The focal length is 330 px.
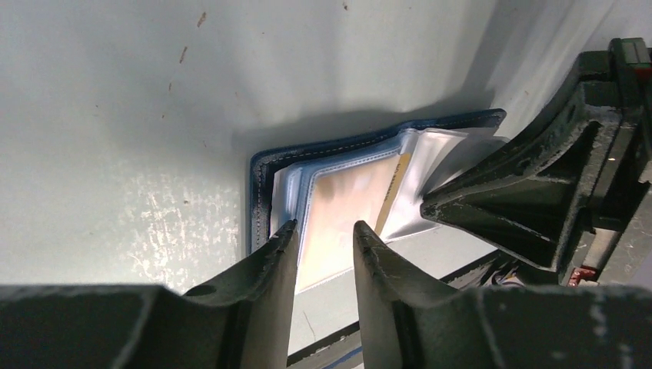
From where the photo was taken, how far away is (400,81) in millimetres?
146

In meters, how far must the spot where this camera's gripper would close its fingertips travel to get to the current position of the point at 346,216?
0.031

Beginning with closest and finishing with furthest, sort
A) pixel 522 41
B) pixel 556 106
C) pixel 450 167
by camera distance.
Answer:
pixel 556 106 < pixel 522 41 < pixel 450 167

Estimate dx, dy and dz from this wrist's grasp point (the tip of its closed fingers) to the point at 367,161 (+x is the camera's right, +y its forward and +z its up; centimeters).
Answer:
(2.0, 0.9, 3.0)

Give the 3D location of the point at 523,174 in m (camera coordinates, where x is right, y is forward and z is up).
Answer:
(0.089, 0.150, 0.005)

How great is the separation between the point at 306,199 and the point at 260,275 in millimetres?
70

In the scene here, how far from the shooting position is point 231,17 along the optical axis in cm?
9.4

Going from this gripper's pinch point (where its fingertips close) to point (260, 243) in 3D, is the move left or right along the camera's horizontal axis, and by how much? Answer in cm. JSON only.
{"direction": "left", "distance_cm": 3.2}

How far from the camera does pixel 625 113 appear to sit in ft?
0.365

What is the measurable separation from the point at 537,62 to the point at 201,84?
0.638 feet

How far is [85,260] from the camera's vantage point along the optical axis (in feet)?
0.394

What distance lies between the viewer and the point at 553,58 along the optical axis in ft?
0.666

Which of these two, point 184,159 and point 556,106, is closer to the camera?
point 184,159

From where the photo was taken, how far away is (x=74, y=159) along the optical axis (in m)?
0.096

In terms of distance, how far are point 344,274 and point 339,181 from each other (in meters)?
0.110

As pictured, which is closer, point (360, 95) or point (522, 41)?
point (360, 95)

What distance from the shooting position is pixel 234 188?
0.136 m

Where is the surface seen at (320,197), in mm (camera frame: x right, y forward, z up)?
(-4, 156, -6)

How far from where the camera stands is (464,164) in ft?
0.698

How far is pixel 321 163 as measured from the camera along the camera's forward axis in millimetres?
144

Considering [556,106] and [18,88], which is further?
[556,106]

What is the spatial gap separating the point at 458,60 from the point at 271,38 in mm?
97

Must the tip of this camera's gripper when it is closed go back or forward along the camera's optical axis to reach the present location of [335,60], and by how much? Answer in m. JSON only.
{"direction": "back", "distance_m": 0.028}

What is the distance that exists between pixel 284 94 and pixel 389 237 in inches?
5.49

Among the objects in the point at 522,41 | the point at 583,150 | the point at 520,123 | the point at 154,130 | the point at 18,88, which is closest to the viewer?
the point at 18,88

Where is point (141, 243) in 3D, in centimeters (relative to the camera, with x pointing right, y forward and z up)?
(-7.3, 12.9, -2.3)
